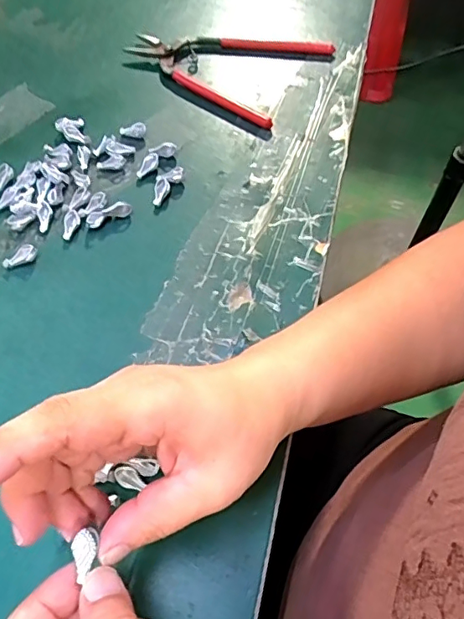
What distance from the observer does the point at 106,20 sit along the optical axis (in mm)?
487

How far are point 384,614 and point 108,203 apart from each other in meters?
0.30

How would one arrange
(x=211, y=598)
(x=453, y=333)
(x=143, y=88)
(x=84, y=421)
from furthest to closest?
(x=143, y=88)
(x=453, y=333)
(x=211, y=598)
(x=84, y=421)

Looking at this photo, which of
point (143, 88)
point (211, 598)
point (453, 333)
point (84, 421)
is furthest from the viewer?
point (143, 88)

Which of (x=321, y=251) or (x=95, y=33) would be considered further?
(x=95, y=33)

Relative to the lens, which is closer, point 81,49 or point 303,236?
point 303,236

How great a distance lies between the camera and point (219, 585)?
25.0 cm

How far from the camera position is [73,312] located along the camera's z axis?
33.1 centimetres

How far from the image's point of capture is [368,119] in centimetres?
151.9

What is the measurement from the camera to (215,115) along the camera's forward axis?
0.42 meters

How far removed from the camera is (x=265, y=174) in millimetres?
392

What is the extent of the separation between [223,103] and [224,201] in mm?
98

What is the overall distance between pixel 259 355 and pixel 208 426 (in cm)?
5.6

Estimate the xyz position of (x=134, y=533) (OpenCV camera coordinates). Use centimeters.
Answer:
(-3.9, 9.1, 20.7)

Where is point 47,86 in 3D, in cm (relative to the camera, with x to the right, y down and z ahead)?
(-15.4, -18.5, 44.4)

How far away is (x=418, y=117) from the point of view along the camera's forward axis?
4.803 feet

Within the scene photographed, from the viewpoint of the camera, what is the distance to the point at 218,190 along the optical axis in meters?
0.38

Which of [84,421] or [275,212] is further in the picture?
[275,212]

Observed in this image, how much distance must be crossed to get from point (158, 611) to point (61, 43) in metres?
0.46

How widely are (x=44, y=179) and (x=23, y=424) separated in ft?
0.84

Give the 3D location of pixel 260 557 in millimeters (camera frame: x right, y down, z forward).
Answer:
(14, 124, 256)

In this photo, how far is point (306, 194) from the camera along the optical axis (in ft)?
1.25

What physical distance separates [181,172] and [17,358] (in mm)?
174
